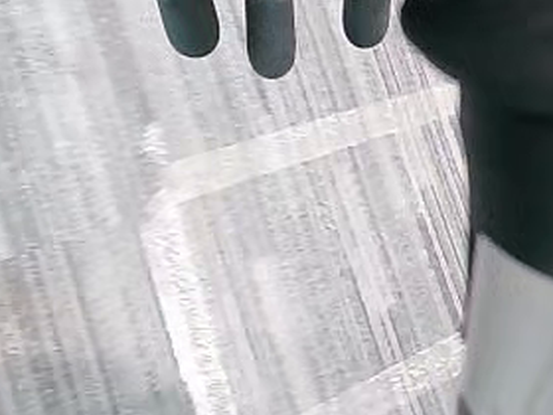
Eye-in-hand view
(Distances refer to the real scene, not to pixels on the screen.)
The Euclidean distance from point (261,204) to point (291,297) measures 93 millimeters.
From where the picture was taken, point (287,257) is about 580 millimeters away.
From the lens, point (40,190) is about 506 millimeters away.
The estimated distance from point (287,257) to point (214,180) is 103 millimeters.
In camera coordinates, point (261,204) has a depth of 575 millimeters.
